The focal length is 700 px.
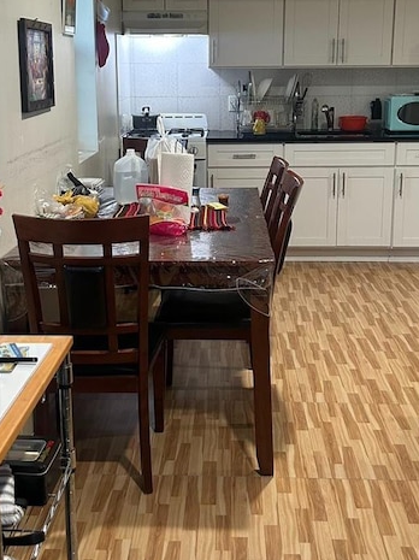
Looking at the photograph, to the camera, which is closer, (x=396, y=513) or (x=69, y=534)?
(x=69, y=534)

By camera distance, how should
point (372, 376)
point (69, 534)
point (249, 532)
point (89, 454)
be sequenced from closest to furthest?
1. point (69, 534)
2. point (249, 532)
3. point (89, 454)
4. point (372, 376)

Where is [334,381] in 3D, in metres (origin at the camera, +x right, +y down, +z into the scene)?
(0.57, 0.46, 3.27)

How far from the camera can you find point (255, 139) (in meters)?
5.00

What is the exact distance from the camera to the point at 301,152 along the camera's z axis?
4.95 metres

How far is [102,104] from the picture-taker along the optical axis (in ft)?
14.6

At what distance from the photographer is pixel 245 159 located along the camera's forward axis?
198 inches

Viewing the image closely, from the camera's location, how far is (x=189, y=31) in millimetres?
4965

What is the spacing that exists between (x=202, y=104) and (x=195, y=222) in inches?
116

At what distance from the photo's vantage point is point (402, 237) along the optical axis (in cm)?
510

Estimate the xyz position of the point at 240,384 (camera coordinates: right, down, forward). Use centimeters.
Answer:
(14, 47, 325)

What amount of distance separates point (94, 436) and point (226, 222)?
3.24 ft

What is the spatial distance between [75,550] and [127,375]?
0.67 meters

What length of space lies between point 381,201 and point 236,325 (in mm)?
2798

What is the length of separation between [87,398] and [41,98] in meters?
1.33

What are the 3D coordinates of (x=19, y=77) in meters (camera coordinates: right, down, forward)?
(-0.76, -0.81, 2.76)

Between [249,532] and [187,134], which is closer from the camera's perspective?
[249,532]

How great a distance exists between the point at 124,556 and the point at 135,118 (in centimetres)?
386

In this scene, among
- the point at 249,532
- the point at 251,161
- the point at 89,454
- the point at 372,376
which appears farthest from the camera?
the point at 251,161

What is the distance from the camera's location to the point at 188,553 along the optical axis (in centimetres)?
215

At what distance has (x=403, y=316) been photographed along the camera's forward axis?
4.11 metres

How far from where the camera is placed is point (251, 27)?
5002 millimetres

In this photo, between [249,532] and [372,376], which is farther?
[372,376]
